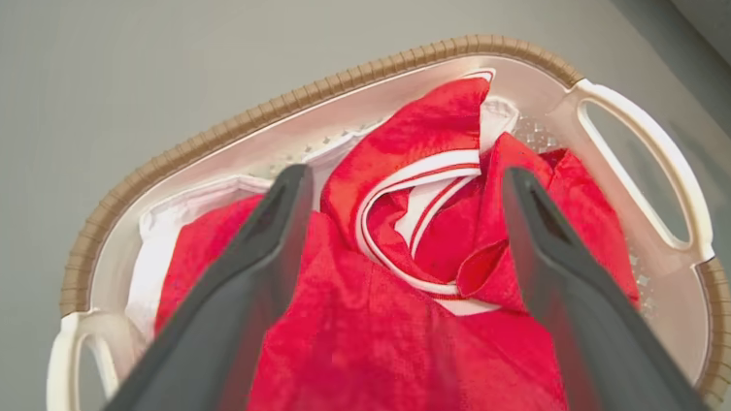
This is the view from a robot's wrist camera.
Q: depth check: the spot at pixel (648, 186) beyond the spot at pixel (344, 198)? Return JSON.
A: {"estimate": true}
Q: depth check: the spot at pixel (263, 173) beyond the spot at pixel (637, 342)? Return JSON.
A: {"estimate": true}
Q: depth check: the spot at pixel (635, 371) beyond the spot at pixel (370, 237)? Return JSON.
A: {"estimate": false}
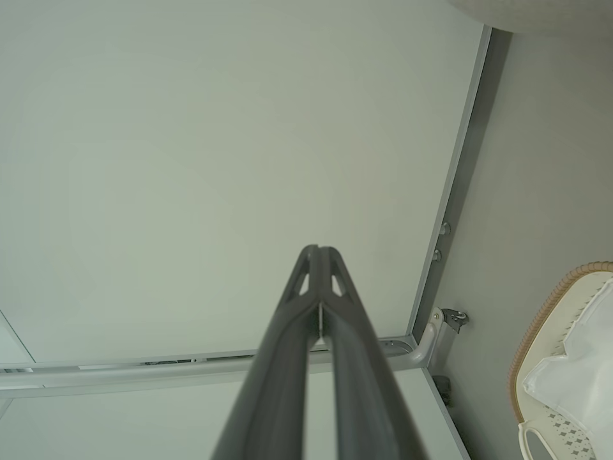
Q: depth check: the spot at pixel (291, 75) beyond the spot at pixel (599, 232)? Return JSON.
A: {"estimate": true}
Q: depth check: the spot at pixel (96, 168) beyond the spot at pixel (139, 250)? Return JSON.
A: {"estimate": false}
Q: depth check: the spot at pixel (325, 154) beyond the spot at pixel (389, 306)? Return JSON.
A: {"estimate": false}
